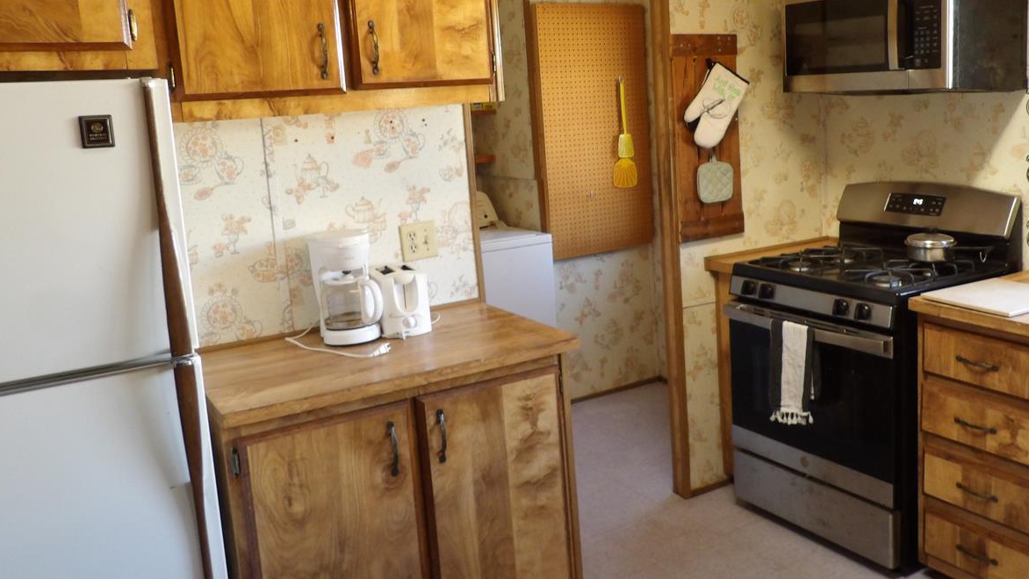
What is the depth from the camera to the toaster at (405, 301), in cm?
275.9
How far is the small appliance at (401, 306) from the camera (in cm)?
275.9
